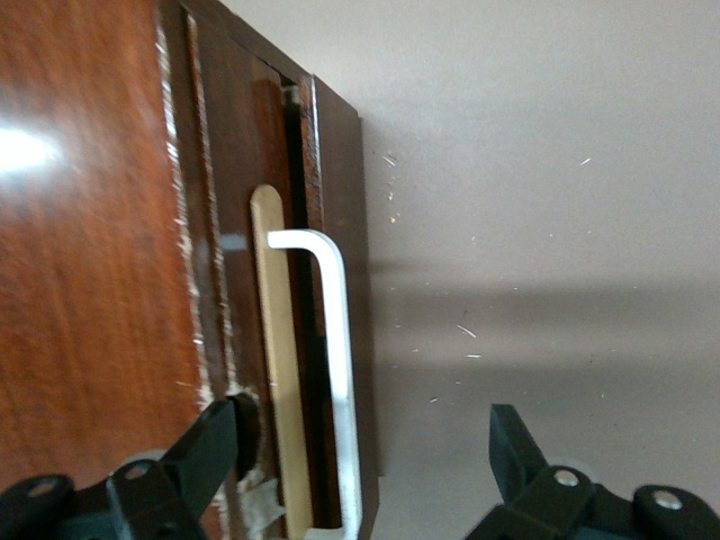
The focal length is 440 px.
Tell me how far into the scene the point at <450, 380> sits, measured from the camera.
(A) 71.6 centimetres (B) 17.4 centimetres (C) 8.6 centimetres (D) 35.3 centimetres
D
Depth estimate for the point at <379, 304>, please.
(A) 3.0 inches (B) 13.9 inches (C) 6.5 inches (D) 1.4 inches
B
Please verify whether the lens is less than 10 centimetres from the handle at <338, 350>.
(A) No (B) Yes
A
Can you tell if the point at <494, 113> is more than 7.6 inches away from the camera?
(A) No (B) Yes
B
